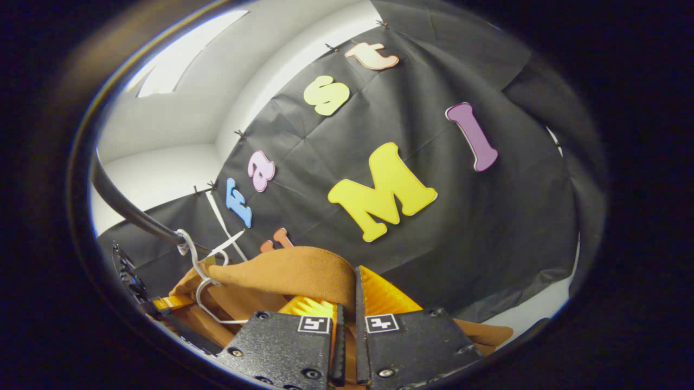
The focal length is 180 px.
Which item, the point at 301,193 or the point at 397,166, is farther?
the point at 301,193

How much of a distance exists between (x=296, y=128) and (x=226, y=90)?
168.2 centimetres

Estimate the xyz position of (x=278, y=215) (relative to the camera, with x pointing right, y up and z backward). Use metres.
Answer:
(-0.349, -0.090, -0.823)

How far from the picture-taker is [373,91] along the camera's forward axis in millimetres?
590

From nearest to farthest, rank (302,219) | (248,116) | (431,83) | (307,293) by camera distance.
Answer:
1. (307,293)
2. (431,83)
3. (302,219)
4. (248,116)

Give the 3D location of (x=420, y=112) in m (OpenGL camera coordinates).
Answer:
(0.272, 0.372, -0.535)

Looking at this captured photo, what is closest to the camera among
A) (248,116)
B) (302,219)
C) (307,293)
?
(307,293)

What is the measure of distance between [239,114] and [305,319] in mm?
2163

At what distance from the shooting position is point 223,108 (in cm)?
144.3

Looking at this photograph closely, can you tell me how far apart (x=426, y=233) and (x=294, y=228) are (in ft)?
1.924

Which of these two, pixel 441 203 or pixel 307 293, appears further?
pixel 441 203

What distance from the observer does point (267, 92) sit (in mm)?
1247

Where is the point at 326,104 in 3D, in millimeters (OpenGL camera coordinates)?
(-100, 489, -676)

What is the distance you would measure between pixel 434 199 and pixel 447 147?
0.719ft

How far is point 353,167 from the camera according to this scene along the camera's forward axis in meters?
0.657

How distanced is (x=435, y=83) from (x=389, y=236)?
0.738m

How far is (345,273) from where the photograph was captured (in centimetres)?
12.5

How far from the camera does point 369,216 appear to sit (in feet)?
2.115

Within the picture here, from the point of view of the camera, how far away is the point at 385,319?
64mm

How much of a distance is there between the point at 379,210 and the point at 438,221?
8.86 inches

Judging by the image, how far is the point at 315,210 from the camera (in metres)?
0.733

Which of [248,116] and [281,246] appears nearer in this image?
[281,246]

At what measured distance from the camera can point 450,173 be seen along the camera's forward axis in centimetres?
52.8
